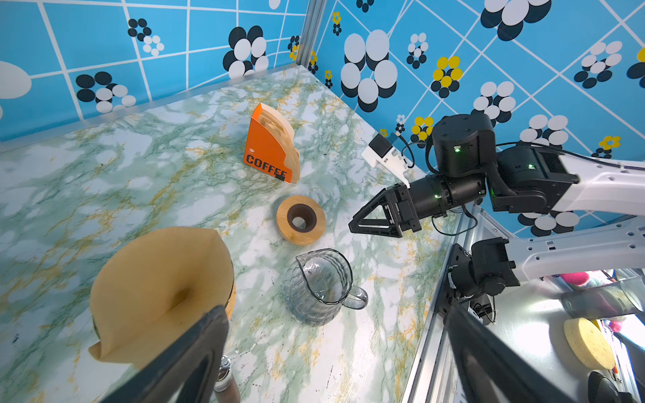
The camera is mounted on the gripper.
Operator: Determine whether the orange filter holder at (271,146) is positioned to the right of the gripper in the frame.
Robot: no
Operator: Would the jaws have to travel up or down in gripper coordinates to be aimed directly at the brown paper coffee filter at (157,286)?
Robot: In the gripper's own frame, the vertical direction toward the brown paper coffee filter at (157,286) is down.
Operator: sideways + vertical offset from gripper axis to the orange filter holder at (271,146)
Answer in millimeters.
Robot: In the gripper's own frame, pointing the fingers straight at the orange filter holder at (271,146) calls for a shift of 123 mm to the left and 46 mm down.
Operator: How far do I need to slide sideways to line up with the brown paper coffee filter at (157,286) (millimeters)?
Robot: 165 mm to the left to line up with the brown paper coffee filter at (157,286).
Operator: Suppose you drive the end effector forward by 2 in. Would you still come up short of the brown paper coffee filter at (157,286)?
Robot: yes
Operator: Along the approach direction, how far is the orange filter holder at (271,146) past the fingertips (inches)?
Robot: Estimated 14.6 in.
